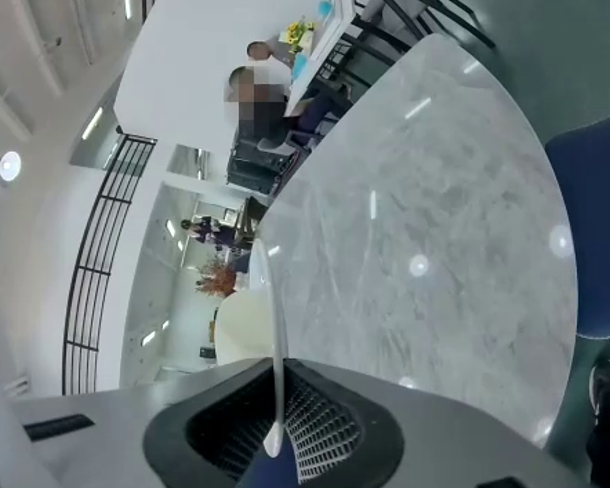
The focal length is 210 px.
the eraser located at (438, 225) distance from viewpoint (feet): Eraser not found
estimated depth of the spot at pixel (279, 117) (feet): 4.7
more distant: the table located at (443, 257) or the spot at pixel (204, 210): spot at pixel (204, 210)
